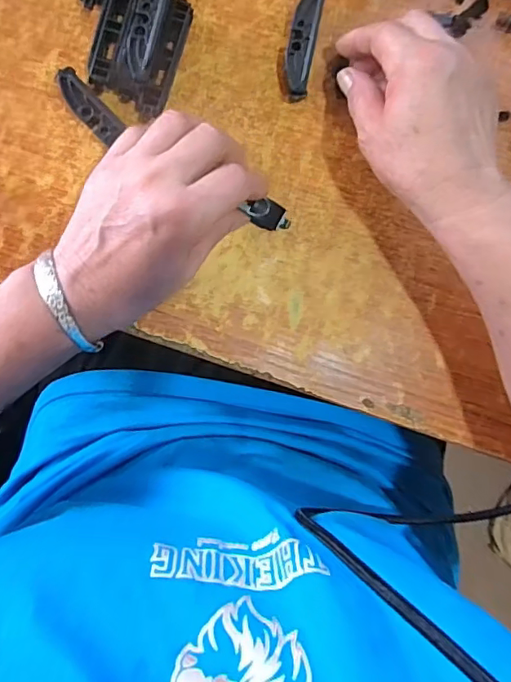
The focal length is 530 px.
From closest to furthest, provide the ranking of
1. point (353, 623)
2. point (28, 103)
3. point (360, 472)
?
point (353, 623) → point (28, 103) → point (360, 472)

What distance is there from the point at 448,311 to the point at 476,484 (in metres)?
0.736

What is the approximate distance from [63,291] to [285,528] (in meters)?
0.166

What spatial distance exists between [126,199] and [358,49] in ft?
0.571

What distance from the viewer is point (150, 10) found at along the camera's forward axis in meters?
0.295

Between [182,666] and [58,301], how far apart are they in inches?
6.86

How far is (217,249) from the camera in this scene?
345 mm

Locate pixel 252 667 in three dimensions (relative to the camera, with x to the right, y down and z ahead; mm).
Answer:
(-2, 131, 235)

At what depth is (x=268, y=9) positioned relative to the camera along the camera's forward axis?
0.336 meters

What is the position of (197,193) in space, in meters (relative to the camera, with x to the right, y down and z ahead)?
(-0.030, -0.077, 0.263)

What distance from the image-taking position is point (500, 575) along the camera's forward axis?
101.0 centimetres

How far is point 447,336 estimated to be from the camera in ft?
1.211

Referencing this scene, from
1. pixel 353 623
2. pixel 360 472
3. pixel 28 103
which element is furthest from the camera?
pixel 360 472

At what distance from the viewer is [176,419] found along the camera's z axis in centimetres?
40.9

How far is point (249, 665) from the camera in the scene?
0.773 ft

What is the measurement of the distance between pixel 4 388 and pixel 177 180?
0.146 meters

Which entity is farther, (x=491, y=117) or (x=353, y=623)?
(x=491, y=117)

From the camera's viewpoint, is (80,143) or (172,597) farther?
(80,143)

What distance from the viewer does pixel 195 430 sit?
0.403 meters

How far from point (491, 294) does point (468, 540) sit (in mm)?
898

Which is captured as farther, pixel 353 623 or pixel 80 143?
pixel 80 143

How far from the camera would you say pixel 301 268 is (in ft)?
1.156

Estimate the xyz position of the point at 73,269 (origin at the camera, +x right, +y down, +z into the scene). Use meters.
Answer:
(-0.097, -0.039, 0.275)
